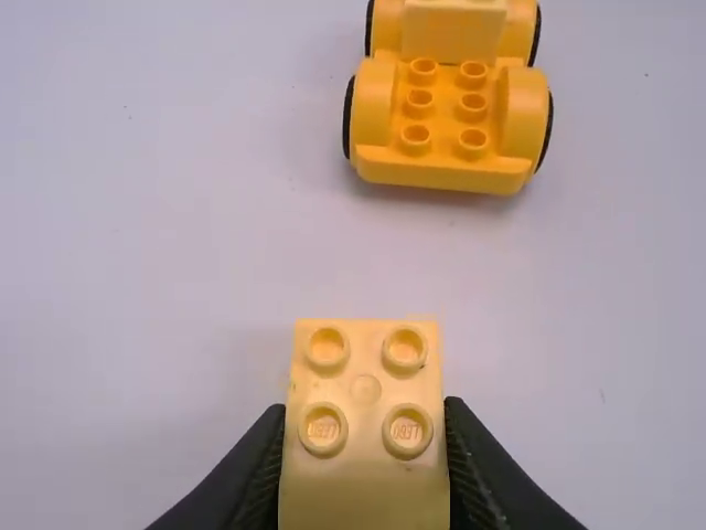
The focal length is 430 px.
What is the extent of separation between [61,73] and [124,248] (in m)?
0.104

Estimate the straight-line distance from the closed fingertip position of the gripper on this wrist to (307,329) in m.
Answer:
0.025

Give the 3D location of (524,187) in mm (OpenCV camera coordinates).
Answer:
(54, -27, 144)

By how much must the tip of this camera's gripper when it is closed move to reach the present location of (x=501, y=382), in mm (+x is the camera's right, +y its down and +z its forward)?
(35, -5, 16)

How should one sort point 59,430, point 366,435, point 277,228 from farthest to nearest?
point 277,228, point 59,430, point 366,435

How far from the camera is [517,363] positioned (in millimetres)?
113

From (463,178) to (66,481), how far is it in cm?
12.8

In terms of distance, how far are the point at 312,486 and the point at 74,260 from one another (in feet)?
0.344

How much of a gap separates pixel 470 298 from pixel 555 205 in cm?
4.6

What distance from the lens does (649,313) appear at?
12.0 cm

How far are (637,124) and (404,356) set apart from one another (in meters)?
0.135

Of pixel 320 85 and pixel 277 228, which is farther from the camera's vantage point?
pixel 320 85

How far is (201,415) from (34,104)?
15.1cm

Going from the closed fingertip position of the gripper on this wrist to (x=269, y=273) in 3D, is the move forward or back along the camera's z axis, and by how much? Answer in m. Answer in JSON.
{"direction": "forward", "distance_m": 0.034}

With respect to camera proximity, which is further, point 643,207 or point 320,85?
point 320,85

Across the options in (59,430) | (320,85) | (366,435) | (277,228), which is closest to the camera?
(366,435)

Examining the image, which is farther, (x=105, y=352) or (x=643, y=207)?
(x=643, y=207)

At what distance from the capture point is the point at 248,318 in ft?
0.398

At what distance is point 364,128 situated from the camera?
4.97 inches

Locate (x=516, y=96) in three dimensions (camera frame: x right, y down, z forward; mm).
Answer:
(43, -48, 120)

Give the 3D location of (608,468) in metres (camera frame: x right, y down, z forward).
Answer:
(0.058, 0.047, 0.100)

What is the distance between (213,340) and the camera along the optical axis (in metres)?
0.118

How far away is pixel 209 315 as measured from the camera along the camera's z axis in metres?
0.122

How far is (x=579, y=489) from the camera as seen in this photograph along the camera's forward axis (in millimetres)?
98

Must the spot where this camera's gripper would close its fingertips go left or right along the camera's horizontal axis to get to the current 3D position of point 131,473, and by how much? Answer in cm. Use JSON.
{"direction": "left", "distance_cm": 5.5}

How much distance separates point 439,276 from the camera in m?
0.127

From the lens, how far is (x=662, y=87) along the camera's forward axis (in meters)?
0.169
